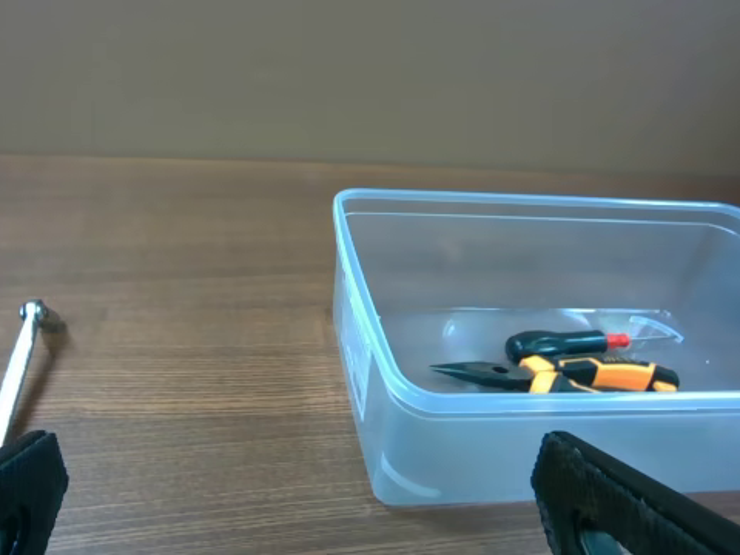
the container at pixel (472, 267) forward separation from fingertips along the tool axis (mm) = 267
the container at pixel (472, 267) sideways correction (mm) = right 126
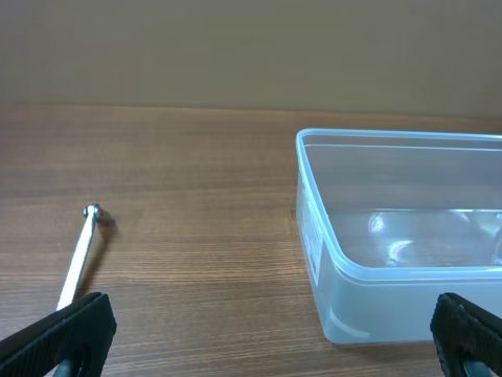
the container at pixel (464, 214) forward separation from fingertips along the tool axis (mm) = 279
the container at pixel (464, 214) sideways correction (mm) = right 225
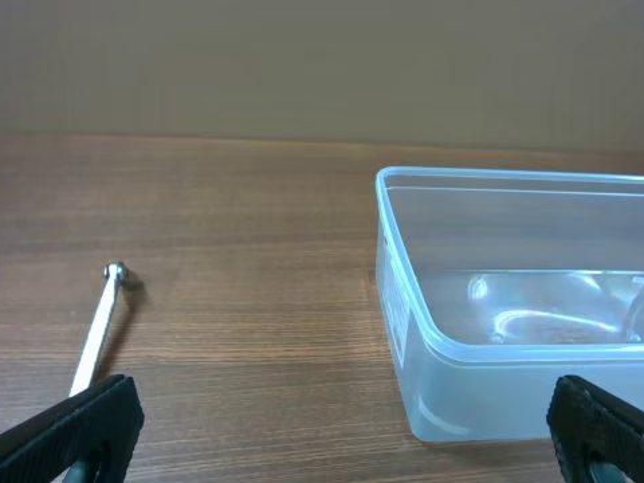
the container at pixel (591, 275) forward separation from fingertips along the tool axis (mm) = 279
the container at pixel (591, 275) sideways correction (mm) = right 226
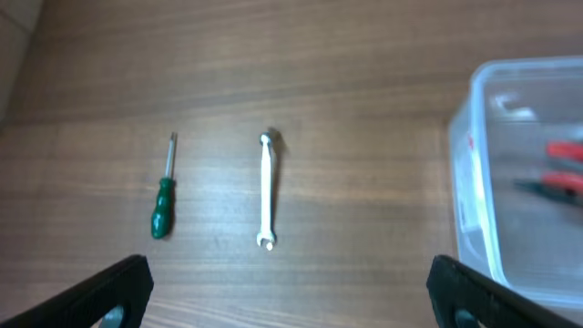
the screwdriver at pixel (162, 214) forward separation from fingertips along the tool axis (mm) = 216
the container at pixel (519, 229) sideways correction (mm) = right 229
